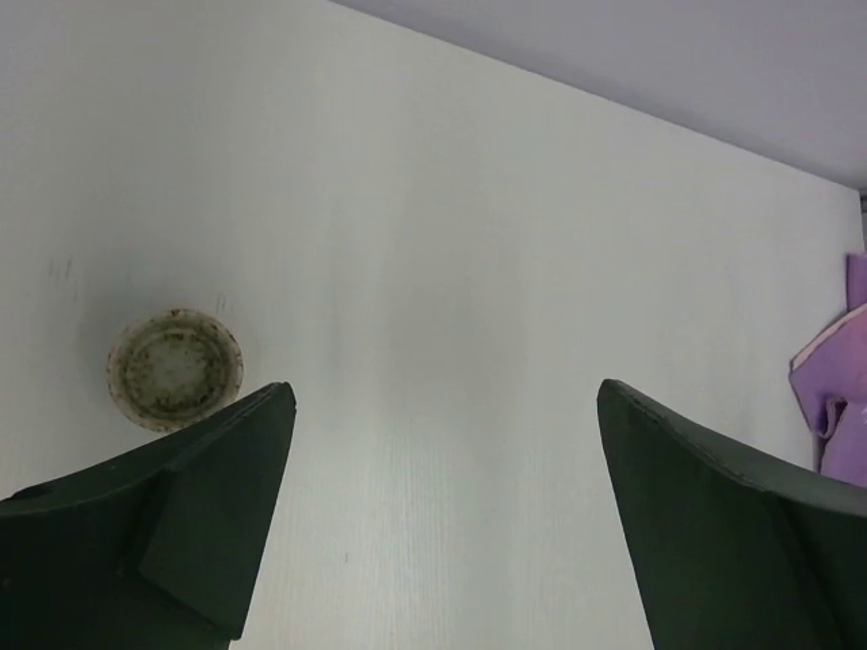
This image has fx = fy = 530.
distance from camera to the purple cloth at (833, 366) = 67.7 cm
